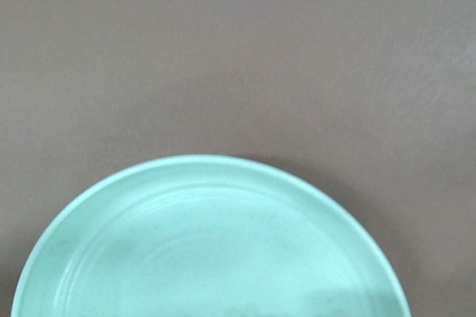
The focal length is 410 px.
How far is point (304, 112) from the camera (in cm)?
20.8
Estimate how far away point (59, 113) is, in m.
0.215
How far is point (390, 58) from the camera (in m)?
0.202
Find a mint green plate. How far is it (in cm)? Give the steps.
Position in the image: (180, 248)
Opposite edges: (14, 300), (391, 269)
Span in pixels = √((391 − 14)² + (300 − 269)²) = 378 px
True span ≈ 18.3 cm
Distance from the camera = focal length × true span ÷ span in pixels = 410 × 18.3 ÷ 378 = 19.8 cm
